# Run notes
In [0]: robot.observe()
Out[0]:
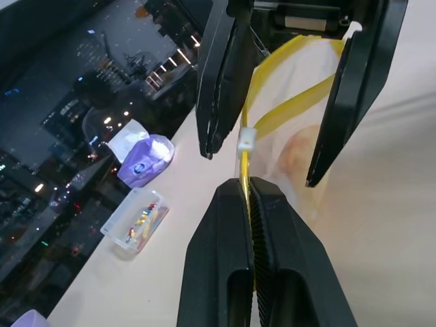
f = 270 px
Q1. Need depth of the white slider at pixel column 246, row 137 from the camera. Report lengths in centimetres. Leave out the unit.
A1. 9.7

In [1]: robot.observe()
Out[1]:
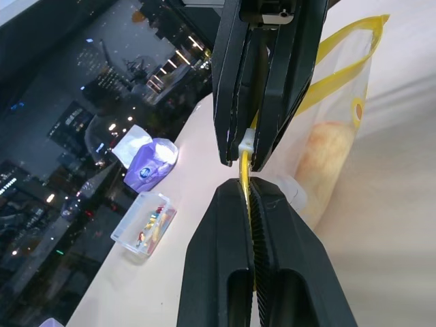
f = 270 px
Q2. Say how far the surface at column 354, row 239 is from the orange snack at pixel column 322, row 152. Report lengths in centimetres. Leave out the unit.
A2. 6.8

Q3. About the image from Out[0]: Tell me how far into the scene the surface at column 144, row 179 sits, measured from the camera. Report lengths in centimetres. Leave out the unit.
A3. 60.5

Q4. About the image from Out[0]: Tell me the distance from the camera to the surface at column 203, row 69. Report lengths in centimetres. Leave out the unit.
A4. 10.6

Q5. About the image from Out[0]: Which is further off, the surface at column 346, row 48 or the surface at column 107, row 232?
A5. surface at column 107, row 232

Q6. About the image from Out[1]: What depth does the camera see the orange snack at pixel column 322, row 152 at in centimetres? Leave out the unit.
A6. 19.5

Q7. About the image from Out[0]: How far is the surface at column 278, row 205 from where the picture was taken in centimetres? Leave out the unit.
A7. 7.4

